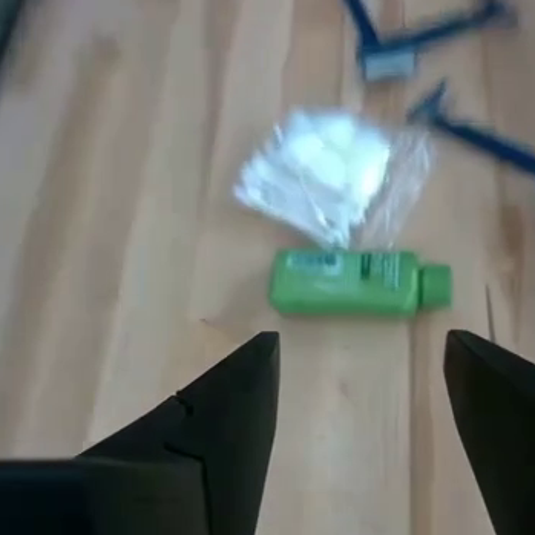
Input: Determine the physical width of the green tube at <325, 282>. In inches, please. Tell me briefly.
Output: Something like 1.3 inches.
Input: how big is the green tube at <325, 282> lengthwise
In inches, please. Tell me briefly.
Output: I'd put the green tube at <325, 282> at 3.8 inches.
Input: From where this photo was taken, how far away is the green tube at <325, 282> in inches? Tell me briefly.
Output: Somewhere near 10.6 inches.
